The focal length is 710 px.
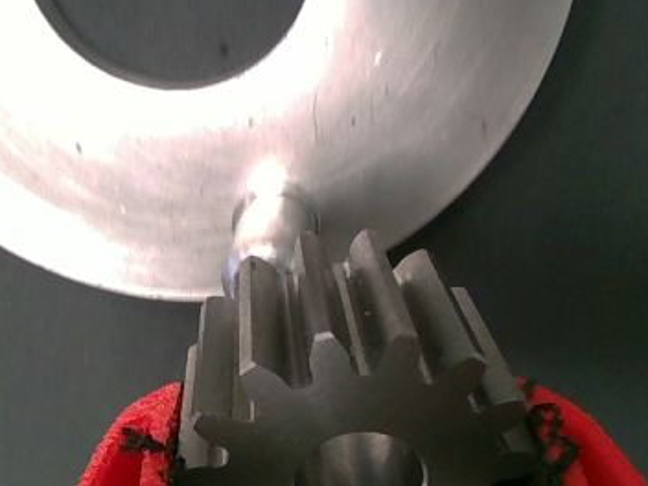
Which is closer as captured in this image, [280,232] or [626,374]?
[280,232]

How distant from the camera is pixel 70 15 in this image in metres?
0.127

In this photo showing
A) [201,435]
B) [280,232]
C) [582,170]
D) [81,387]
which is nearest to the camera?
[201,435]

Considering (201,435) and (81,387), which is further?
(81,387)

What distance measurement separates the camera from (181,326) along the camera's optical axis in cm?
15.6

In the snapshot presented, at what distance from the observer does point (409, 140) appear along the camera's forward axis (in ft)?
0.432

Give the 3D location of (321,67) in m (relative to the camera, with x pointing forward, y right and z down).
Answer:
(0.126, -0.001, -0.032)

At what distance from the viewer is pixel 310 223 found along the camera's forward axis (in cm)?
13.0

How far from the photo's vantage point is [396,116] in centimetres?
13.0

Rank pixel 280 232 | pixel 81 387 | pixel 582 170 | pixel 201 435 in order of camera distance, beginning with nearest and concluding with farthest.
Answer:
pixel 201 435 < pixel 280 232 < pixel 582 170 < pixel 81 387

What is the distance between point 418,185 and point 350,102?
2.1 cm

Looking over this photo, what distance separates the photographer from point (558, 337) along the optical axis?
15.9 cm

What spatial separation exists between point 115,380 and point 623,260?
0.378 feet

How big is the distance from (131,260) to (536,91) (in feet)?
0.281

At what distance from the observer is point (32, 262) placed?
5.89 inches

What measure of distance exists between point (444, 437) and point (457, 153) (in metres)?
0.066

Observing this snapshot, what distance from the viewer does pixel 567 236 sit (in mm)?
149

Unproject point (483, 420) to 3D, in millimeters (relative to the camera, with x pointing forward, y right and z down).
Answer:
(79, 17, 19)

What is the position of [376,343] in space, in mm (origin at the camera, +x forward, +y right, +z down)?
(77, 6, 11)

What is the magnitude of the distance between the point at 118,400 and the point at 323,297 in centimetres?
10.2

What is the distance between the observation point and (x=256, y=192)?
0.443 ft

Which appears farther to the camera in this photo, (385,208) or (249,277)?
(385,208)
